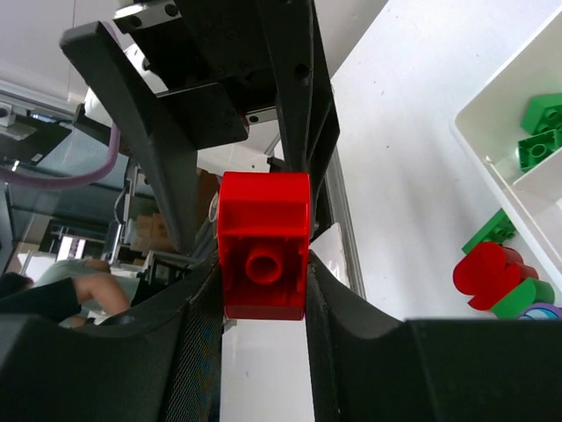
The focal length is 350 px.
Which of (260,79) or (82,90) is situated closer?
(260,79)

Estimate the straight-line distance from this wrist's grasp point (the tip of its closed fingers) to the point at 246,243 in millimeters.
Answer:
27

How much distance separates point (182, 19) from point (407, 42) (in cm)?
53.6

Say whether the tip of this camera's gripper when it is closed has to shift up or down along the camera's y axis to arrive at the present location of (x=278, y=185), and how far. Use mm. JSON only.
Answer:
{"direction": "up", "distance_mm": 27}

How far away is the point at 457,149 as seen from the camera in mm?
448

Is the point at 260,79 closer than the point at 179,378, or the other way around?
the point at 179,378

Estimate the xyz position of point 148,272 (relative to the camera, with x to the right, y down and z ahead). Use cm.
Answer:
(-90.0, 38.5, 233.0)

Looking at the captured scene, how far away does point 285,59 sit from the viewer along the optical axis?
0.155 m

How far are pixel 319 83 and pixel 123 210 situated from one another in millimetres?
844

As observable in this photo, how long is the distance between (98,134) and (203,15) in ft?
1.121

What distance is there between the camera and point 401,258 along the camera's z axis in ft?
1.606

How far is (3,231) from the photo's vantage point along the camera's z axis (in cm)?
378.7

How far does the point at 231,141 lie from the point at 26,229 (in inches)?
190.01

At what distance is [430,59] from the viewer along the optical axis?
1.743 ft

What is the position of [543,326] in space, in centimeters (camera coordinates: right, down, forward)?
(2.6, 1.1, 3.4)

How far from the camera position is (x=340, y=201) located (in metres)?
0.662

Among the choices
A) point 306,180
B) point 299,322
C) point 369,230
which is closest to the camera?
point 306,180

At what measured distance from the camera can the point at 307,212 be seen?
4.70 inches

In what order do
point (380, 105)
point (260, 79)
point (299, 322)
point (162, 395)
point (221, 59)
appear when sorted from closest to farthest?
point (162, 395)
point (221, 59)
point (260, 79)
point (380, 105)
point (299, 322)

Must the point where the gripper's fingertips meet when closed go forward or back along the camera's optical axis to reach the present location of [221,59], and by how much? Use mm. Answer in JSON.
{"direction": "forward", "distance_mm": 30}

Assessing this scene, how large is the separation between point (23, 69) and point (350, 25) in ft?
2.507

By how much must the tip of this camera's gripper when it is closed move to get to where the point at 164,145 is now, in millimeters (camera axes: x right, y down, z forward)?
(-58, -56, 41)

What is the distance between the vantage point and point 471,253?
36.3 cm

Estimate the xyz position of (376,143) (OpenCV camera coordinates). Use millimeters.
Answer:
(167, -127, 605)

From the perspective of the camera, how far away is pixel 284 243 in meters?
0.124

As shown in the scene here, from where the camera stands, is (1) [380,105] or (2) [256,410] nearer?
(1) [380,105]

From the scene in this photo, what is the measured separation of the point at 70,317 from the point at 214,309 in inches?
49.25
